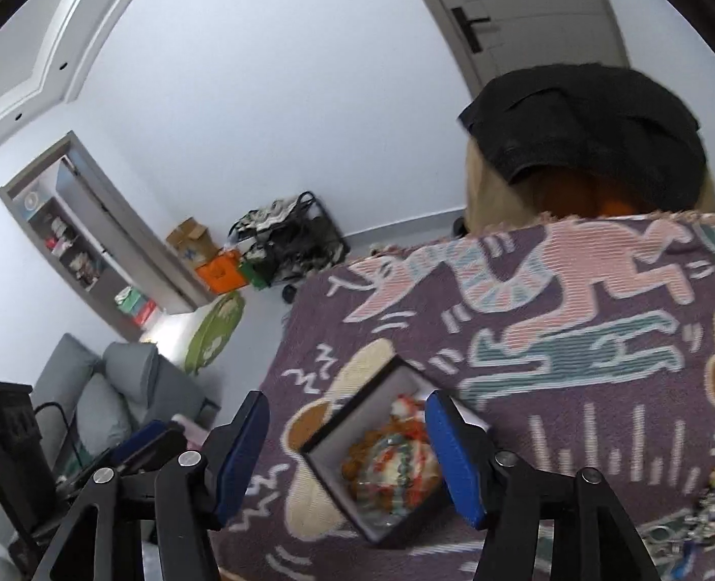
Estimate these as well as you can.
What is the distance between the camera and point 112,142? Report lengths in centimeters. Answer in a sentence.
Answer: In camera coordinates, point 112,142 has a depth of 170.6 centimeters.
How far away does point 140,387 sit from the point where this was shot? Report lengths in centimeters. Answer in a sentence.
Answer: Seen from the camera, point 140,387 lies at a depth of 114.0 centimeters.
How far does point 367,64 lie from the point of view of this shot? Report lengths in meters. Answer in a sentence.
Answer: The z-distance from the camera to point 367,64 is 1.201 meters.
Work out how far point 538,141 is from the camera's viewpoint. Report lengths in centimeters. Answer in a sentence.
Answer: The camera is separated from point 538,141 by 39.1 centimeters.
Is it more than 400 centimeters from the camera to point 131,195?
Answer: No
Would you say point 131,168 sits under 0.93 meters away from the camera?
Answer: No
